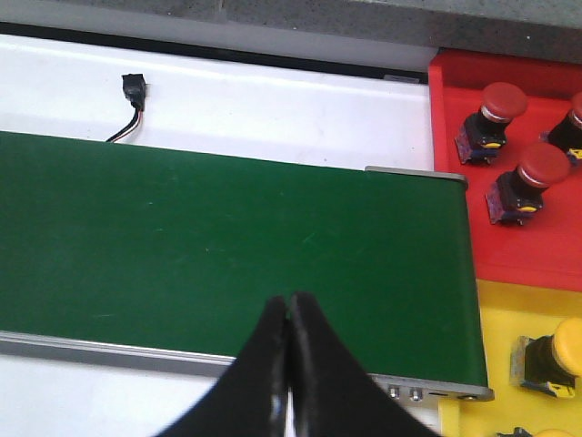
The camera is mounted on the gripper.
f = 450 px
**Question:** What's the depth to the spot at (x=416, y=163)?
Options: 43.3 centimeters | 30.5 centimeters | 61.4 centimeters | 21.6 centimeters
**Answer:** 43.3 centimeters

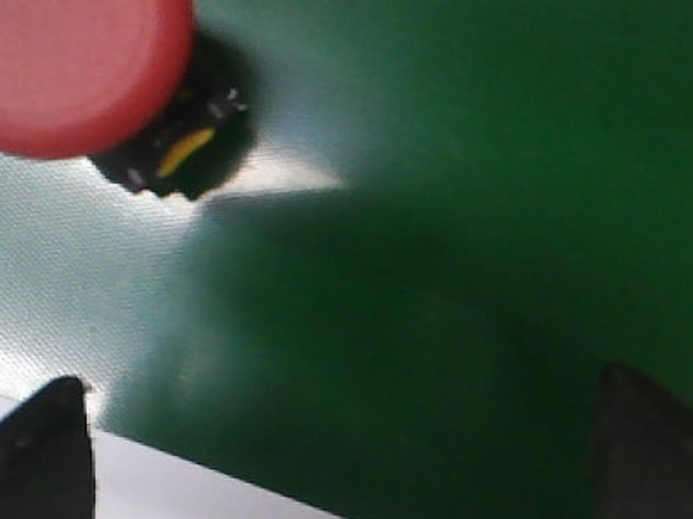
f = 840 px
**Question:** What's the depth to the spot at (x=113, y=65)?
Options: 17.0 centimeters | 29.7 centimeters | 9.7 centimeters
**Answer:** 9.7 centimeters

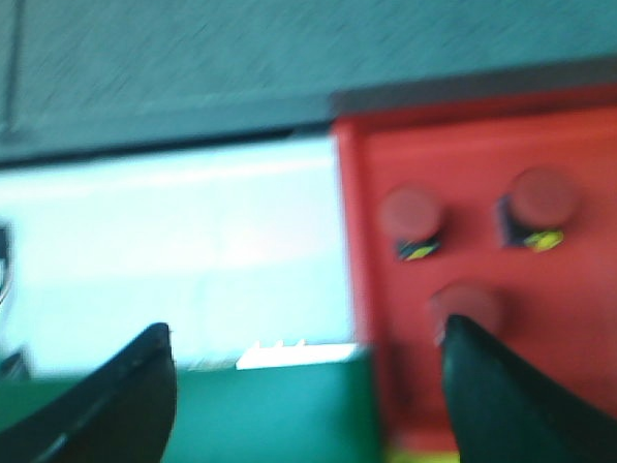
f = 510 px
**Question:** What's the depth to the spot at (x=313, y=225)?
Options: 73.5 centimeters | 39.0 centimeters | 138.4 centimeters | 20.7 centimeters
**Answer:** 39.0 centimeters

